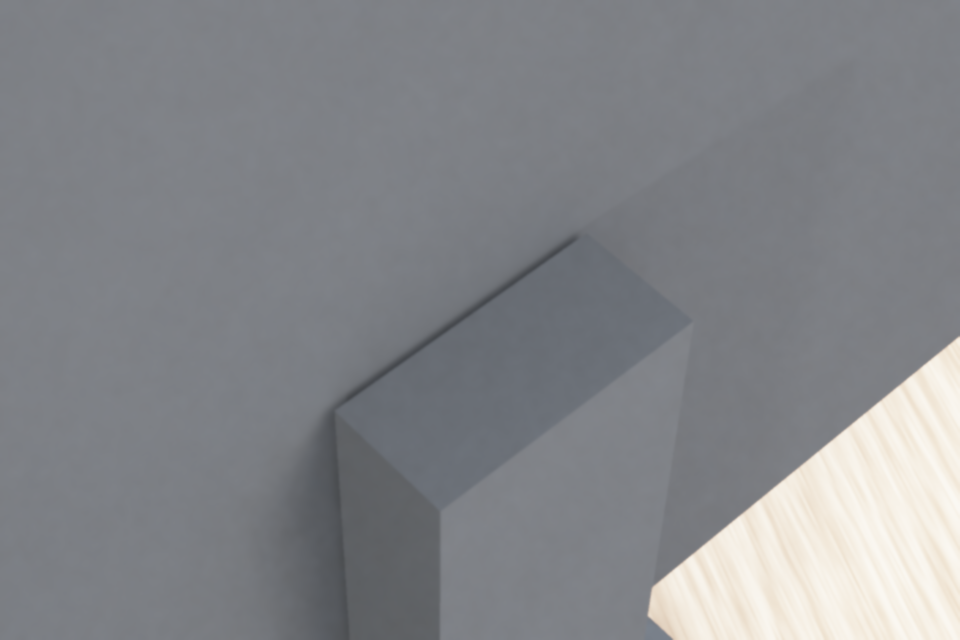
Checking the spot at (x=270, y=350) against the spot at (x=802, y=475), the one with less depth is the spot at (x=270, y=350).
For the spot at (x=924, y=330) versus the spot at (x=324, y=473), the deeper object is the spot at (x=924, y=330).
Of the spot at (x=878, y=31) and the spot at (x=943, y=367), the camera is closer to the spot at (x=878, y=31).
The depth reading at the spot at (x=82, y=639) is 12.8 in.
